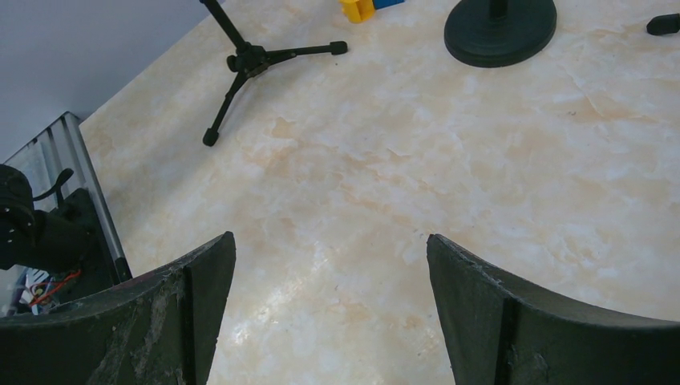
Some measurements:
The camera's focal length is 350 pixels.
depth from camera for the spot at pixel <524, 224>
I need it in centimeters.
28.0
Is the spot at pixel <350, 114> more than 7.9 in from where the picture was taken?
Yes.
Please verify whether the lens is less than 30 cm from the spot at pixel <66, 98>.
No.
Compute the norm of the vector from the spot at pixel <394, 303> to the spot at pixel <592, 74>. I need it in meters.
0.276
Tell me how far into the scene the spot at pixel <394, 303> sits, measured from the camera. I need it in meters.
0.287
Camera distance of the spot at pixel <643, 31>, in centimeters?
31.8
